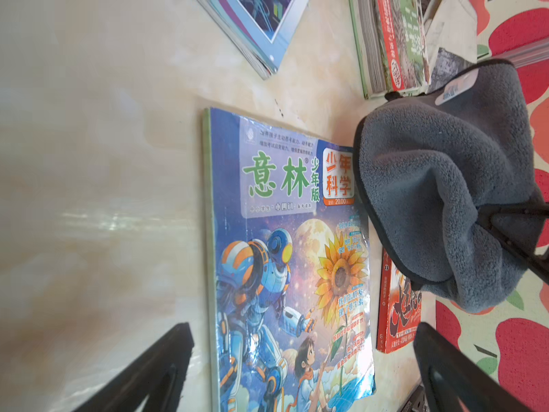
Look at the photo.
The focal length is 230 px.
Is the book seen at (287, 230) situated farther than 20 centimetres from the tips of the gripper's fingers, straight-line?
No.
After a forward step of 20 centimetres, would the gripper's fingertips sit short of the sunflower?
No.
in this photo, which way does the sunflower have to slide to end up at the grey cloth seen at (445, 159): right or left?
Right.
Up or down in the image: which way must the grey cloth seen at (445, 159) move to reach the book?
Down.
The grey cloth seen at (445, 159) stays where it is. Does the sunflower need to move up or down in the image to get there?
Up.
Is 20 centimetres of forward travel too little to carry the fingertips to the point where they line up with the grey cloth seen at (445, 159)?
No.
